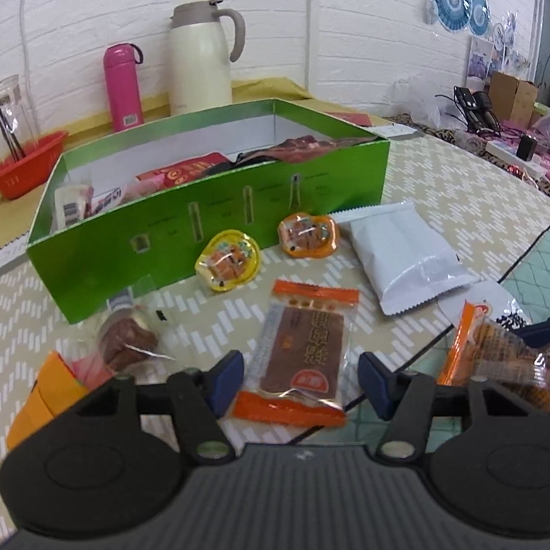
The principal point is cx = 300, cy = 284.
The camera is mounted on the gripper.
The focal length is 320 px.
Tell me the x, y and z of the dried-meat pack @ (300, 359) as seen from the camera, in metres, with x right, y down, z forward.
-0.004, 0.042, 0.167

What is the position of the pink bottle expressed in the camera frame? Axes: x right, y down, z forward. Answer in metres.
-0.339, -0.397, 0.398

